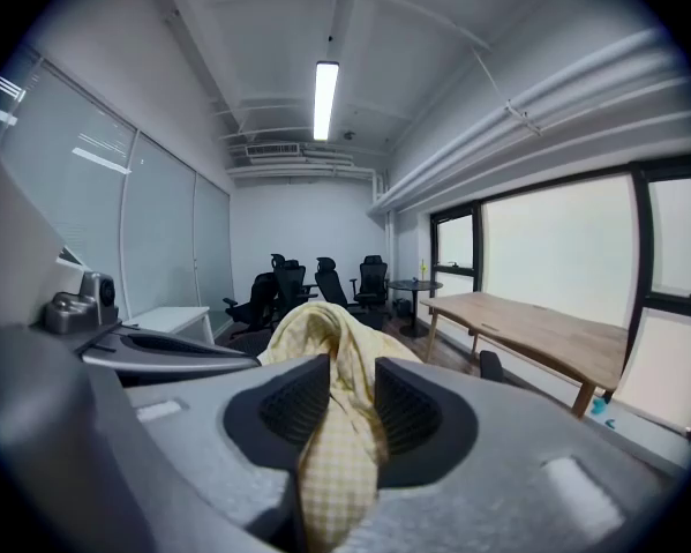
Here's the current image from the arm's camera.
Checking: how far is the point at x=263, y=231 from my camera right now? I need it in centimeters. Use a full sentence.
The z-distance from the camera to the point at x=263, y=231 is 345.4 centimeters.
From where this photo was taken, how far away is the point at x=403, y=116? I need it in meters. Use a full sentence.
The distance between the lens and the point at x=403, y=116 is 2.246 meters.
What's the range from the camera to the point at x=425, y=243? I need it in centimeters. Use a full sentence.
The camera is separated from the point at x=425, y=243 by 299.9 centimeters.
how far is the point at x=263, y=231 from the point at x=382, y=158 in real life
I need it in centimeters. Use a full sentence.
The real-world distance between the point at x=382, y=158 and the point at x=263, y=231 is approximately 320.4 centimeters.
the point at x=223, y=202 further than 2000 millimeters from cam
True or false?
true
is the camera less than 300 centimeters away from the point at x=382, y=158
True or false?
false
